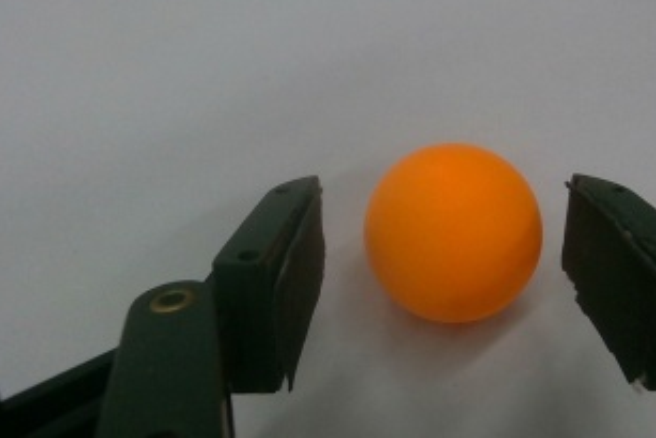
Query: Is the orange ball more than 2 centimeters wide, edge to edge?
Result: yep
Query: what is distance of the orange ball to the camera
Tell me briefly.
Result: About 9.3 centimeters from the camera.
